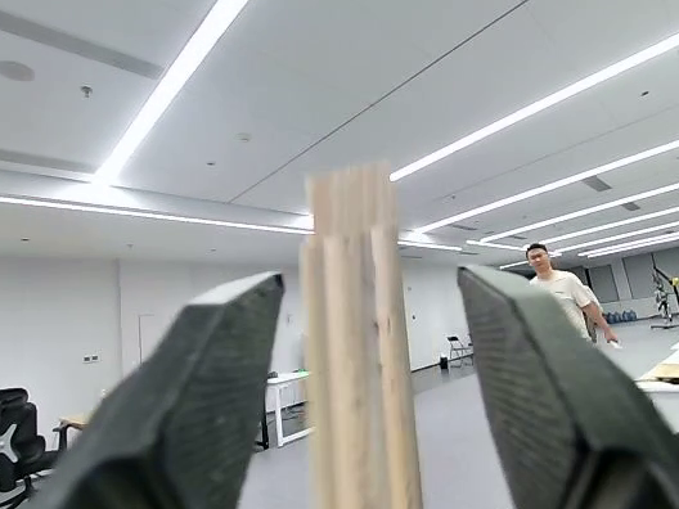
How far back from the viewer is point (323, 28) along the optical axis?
2035mm

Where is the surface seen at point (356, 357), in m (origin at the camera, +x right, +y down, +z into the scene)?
(0.004, 0.024, 0.089)

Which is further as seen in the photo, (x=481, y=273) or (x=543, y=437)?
(x=481, y=273)

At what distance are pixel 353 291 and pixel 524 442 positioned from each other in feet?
0.15

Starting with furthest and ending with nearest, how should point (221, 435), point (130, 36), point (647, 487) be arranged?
point (130, 36)
point (221, 435)
point (647, 487)

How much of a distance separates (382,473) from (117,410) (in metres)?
0.06

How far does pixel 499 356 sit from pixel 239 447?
0.05 meters

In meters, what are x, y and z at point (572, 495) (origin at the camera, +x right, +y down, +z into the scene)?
(0.031, 0.032, 0.050)

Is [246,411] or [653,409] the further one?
[246,411]

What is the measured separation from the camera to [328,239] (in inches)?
3.98

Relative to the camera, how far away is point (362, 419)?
8.5 cm

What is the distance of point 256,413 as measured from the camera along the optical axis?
78mm

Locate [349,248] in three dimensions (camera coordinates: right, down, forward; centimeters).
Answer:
(0.3, -0.1, 9.9)

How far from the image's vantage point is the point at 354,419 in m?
0.09

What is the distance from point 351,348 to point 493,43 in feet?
8.63

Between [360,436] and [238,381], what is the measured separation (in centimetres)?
3.1

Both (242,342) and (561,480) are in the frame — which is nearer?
(561,480)

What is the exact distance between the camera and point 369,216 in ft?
0.34

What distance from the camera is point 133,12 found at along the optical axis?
1.74m

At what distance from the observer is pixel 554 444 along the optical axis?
0.174 ft

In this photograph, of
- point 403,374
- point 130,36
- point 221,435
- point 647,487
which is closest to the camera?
point 647,487

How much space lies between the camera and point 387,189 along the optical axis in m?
0.10
